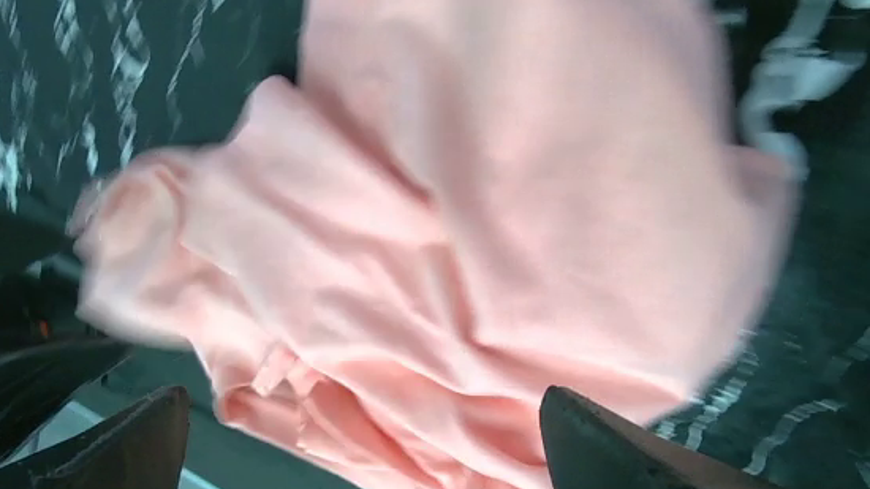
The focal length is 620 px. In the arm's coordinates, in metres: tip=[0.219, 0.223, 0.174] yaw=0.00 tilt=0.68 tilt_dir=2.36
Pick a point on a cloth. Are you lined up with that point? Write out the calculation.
Cloth: at (495, 203)
Going straight down, the gripper lands at: (512, 262)
Error right in the picture: about -0.012 m
Error up in the picture: about 0.020 m
Picture right, in the arm's axes = (cos(yaw), sin(yaw)) = (cos(0.00), sin(0.00)) = (1.000, 0.000)
Picture up, in the arm's axes = (-sin(yaw), cos(yaw)) = (0.000, 1.000)
Move = error right * picture right + error up * picture up = -0.012 * (1.000, 0.000) + 0.020 * (0.000, 1.000) = (-0.012, 0.020) m
New position = tip + move = (0.219, 0.223) + (-0.012, 0.020) = (0.207, 0.243) m
Distance to move = sqrt((-0.012)^2 + 0.020^2) = 0.023 m
Lined up (within 0.02 m)? 0.023 >= 0.02, so no
